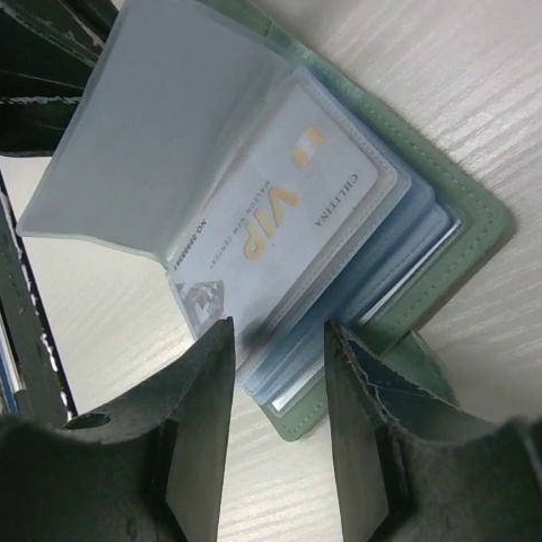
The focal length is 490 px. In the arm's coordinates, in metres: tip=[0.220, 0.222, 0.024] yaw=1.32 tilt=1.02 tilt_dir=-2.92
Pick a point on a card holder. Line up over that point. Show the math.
Card holder: at (386, 333)
Going straight down, the gripper lands at: (278, 327)
Offset right in the picture ≈ 0.029 m
Offset up in the picture ≈ -0.001 m
Picture right, in the arm's axes = (cos(yaw), sin(yaw)) = (cos(1.32), sin(1.32)) = (0.248, 0.969)
Picture up, in the arm's axes = (-sin(yaw), cos(yaw)) = (-0.969, 0.248)
Move = offset right × picture right + offset up × picture up = 0.029 × (0.248, 0.969) + (-0.001) × (-0.969, 0.248) = (0.008, 0.028) m
Goal = tip + move = (0.220, 0.222) + (0.008, 0.028) = (0.228, 0.250) m
Length of the move = √(0.008² + 0.028²) = 0.029 m
Lined up before moving (within 0.02 m)? 0.029 ≥ 0.02, so no
